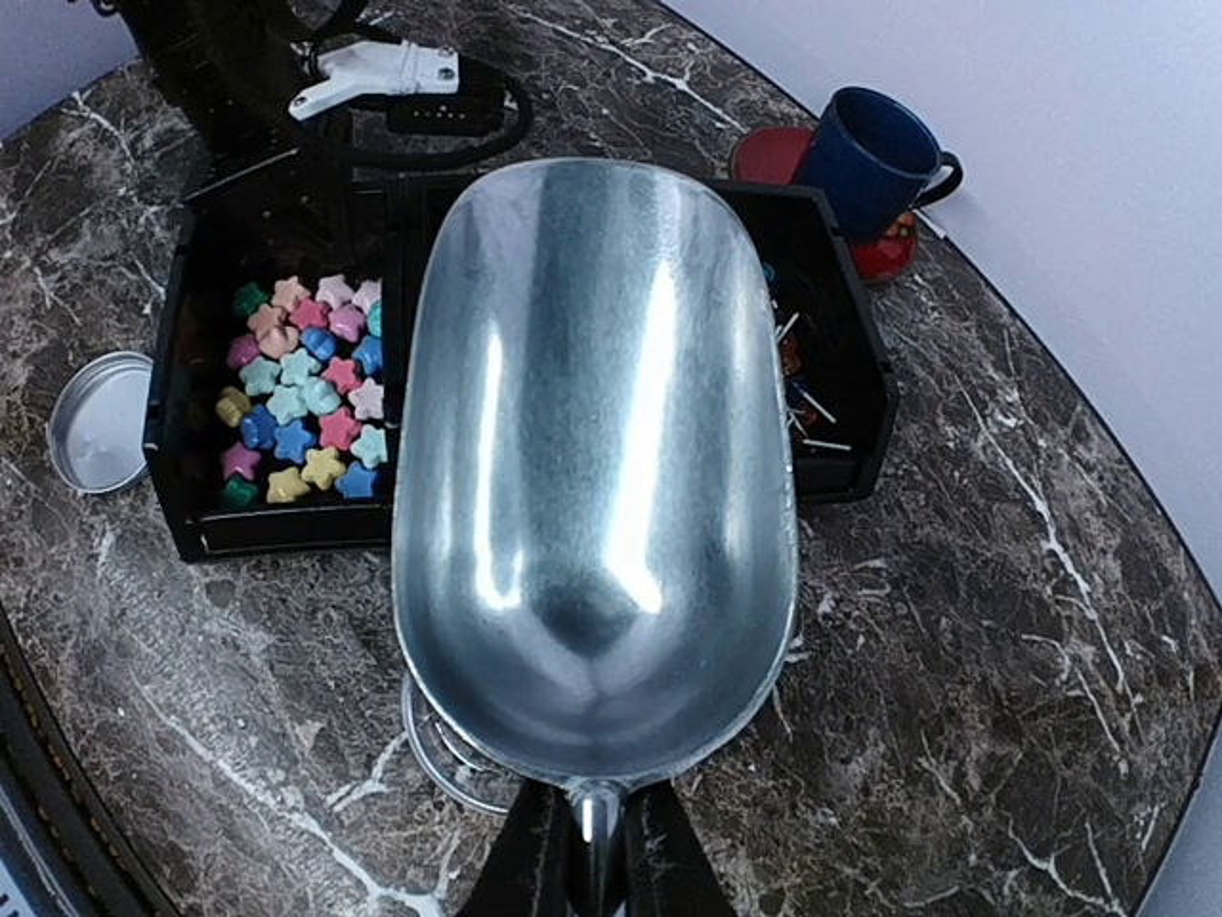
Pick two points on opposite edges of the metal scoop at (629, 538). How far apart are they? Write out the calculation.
Real size ~ 6.2 cm
Endpoints: (394, 538), (795, 538)
Size in pixels = 795 - 394 = 401 px
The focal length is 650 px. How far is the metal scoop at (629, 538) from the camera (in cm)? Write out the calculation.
Distance from the camera = focal length * real size / size in pixels = 650 * 6.2 / 401 = 10.0 cm
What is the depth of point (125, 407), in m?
0.316
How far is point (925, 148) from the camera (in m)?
0.390
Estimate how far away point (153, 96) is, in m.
0.405
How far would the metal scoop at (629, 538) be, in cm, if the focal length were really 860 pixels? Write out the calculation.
Distance from the camera = focal length * real size / size in pixels = 860 * 6.2 / 401 = 13.3 cm
